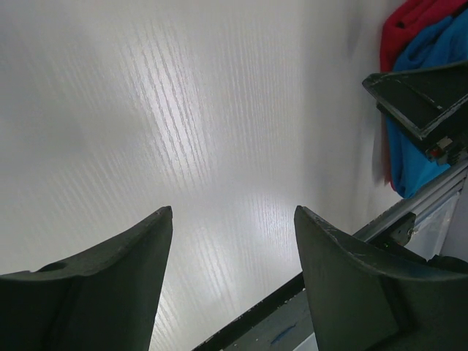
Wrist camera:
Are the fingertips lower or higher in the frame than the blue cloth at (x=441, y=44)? Lower.
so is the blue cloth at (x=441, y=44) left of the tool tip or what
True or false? False.
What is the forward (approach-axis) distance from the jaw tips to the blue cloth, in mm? 183
